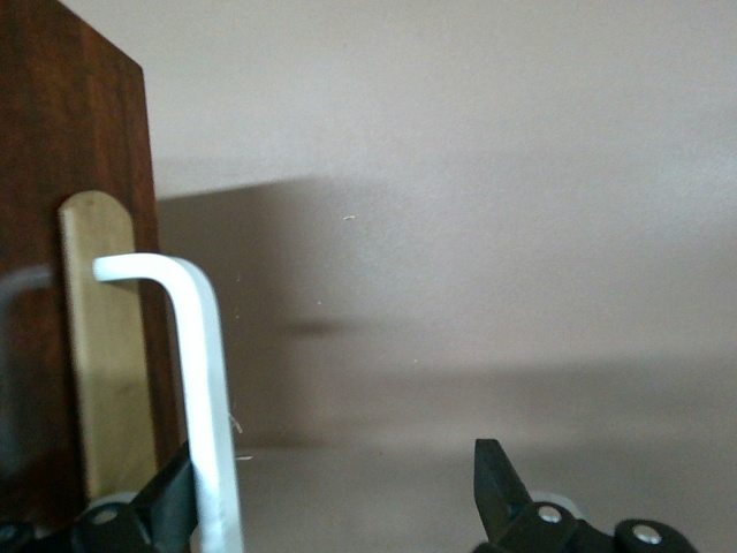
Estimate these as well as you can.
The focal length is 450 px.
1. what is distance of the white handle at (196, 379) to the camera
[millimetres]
130
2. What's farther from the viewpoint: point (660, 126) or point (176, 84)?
point (176, 84)
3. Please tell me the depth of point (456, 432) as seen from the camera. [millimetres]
269
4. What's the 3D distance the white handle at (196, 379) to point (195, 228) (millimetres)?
183
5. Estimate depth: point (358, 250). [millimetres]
276
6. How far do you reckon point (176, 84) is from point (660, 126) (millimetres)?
298
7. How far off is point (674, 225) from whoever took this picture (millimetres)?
252
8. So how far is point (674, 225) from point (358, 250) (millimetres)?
182
